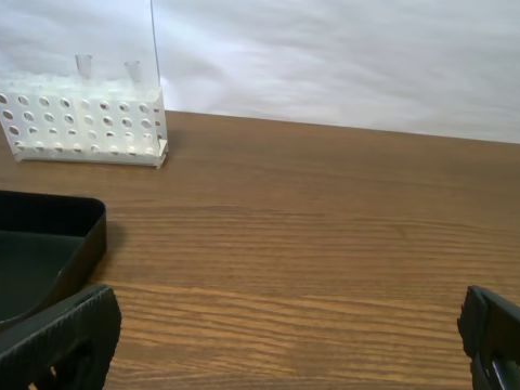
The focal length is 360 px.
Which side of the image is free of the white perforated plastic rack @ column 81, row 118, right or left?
Right.
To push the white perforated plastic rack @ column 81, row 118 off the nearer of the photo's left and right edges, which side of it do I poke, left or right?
Right.
